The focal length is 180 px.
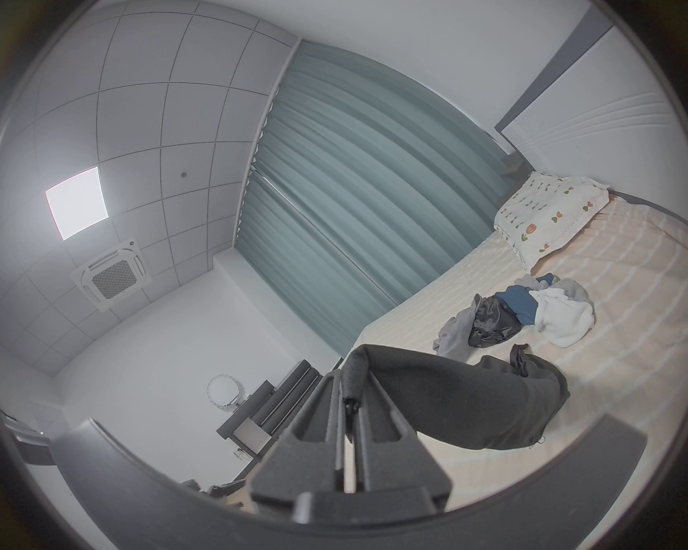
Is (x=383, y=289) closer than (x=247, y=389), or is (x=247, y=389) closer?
(x=383, y=289)

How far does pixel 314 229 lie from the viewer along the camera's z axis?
6.875 ft

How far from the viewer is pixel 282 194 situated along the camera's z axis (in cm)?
208.6

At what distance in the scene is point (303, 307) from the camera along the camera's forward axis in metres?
2.91

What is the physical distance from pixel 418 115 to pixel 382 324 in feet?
5.73

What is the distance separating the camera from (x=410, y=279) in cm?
179.9

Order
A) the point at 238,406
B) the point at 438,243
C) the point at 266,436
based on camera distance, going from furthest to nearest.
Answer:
1. the point at 238,406
2. the point at 266,436
3. the point at 438,243

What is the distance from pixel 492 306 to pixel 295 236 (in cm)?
220.8

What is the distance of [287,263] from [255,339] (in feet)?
4.68

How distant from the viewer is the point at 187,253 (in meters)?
2.31

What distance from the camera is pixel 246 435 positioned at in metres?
1.79

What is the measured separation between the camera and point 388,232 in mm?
1694

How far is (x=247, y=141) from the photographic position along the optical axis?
1795 mm

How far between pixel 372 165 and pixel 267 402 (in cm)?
305.6

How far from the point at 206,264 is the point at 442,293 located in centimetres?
357.6

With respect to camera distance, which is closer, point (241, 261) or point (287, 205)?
point (287, 205)

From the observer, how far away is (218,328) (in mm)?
2639

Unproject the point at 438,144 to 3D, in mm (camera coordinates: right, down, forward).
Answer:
(735, -1014, 1151)

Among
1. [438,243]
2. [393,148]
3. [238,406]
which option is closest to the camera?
[393,148]

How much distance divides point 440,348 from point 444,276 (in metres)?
0.84

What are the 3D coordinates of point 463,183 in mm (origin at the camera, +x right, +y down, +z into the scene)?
(931, -714, 1197)

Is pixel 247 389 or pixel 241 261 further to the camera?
pixel 241 261

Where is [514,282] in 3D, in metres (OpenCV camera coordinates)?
(0.642, 0.027, 0.544)
